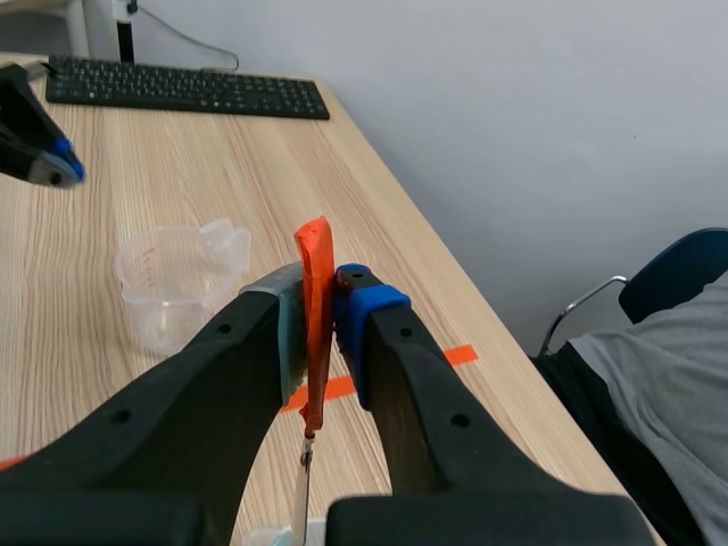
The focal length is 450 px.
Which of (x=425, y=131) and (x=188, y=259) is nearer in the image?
(x=188, y=259)

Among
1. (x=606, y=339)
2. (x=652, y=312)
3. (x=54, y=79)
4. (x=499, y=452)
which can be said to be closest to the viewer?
(x=499, y=452)

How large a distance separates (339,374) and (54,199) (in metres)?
0.374

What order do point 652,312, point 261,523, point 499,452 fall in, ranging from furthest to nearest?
point 652,312, point 261,523, point 499,452

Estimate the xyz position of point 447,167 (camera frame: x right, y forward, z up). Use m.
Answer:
(0.157, 0.910, 0.210)

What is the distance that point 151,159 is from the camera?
0.580m

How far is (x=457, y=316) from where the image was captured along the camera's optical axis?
0.530 meters

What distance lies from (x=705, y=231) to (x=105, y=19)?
49.17 inches

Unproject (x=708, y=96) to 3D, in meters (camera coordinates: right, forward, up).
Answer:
(0.539, 0.701, 0.279)

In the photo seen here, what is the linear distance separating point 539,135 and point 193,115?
1.970ft

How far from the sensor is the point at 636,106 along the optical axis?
74.1 cm

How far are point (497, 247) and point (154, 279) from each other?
29.78 inches

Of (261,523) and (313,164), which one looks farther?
(313,164)

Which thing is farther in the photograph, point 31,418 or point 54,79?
point 54,79

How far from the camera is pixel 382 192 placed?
2.197 ft

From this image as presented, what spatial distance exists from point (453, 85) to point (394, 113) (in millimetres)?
126

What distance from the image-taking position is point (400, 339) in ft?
0.288

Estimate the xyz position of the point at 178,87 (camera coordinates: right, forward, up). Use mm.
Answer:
(-305, 698, 290)

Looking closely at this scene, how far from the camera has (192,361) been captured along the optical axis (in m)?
0.076

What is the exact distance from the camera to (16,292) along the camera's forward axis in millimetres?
400

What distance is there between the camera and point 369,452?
386 millimetres

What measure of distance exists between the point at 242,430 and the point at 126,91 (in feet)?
2.359

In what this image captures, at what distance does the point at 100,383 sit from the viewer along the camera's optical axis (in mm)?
364
